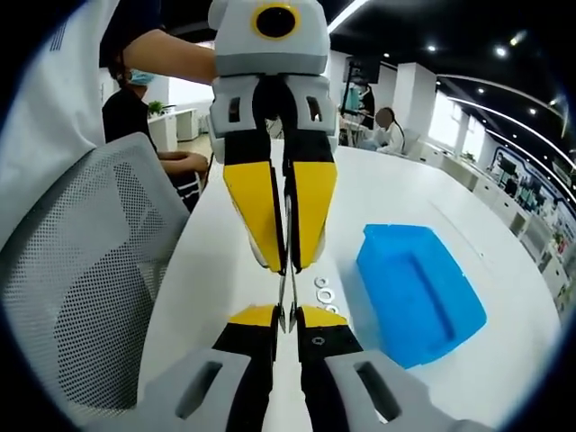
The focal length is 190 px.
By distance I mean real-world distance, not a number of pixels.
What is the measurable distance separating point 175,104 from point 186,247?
498.4cm

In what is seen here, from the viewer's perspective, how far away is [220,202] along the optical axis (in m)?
0.319

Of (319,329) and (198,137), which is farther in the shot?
(198,137)

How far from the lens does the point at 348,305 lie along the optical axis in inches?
7.22

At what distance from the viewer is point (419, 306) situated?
17.6cm

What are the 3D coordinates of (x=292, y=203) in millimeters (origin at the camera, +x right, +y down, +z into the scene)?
(2, -7, 85)

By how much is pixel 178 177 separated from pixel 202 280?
0.617 metres

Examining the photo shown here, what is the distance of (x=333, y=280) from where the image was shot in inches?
8.29

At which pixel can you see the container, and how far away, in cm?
(418, 298), 18.6 cm

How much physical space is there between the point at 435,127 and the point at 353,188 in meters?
4.900

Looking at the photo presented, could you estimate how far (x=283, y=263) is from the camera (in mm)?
77

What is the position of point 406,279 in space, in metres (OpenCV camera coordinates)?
(0.157, 0.079, 0.212)

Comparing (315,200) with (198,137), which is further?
(198,137)

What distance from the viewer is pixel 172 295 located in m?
0.164

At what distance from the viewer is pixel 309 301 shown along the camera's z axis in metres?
0.184

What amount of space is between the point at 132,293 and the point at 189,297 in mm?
98

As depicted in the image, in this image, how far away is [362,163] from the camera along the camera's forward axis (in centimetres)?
61.3

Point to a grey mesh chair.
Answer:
[82, 271]

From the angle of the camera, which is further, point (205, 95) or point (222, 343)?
point (205, 95)
